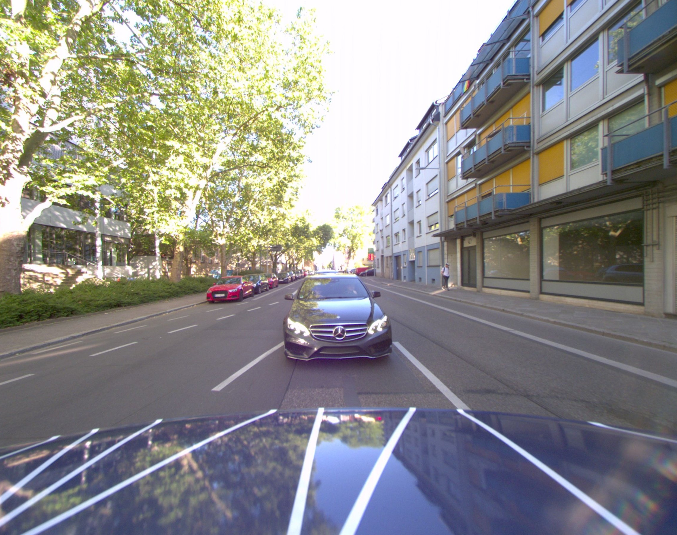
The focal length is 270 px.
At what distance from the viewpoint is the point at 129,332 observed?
26.1 ft

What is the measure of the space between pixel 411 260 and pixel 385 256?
38.4 feet

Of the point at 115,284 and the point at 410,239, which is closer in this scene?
the point at 115,284

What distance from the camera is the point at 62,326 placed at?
8.23 metres

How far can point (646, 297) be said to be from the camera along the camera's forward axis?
25.7ft

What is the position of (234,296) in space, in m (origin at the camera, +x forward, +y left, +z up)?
(13.71, 5.47, -1.53)

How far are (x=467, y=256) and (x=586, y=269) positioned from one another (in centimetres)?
594

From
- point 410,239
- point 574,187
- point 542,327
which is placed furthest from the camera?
point 410,239

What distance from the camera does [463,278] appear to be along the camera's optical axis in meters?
17.7

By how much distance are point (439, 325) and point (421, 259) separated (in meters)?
17.9

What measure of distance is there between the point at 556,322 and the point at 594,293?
258 cm

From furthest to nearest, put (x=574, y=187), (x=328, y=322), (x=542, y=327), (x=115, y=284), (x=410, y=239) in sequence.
(x=410, y=239)
(x=115, y=284)
(x=574, y=187)
(x=542, y=327)
(x=328, y=322)

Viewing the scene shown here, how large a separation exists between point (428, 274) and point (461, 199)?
7.41 m

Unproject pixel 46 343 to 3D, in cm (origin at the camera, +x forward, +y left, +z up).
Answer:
(636, 743, -194)

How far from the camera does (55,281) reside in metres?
14.5

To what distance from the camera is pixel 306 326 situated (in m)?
4.17

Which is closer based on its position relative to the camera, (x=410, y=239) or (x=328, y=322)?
(x=328, y=322)

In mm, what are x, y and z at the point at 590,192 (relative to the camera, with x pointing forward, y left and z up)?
(8323, -7217, 2134)

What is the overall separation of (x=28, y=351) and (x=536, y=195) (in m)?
17.0

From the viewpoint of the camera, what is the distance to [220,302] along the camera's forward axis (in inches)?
593

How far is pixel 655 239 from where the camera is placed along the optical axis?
7.65 m

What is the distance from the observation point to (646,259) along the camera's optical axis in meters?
7.79

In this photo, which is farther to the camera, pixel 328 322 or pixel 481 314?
pixel 481 314
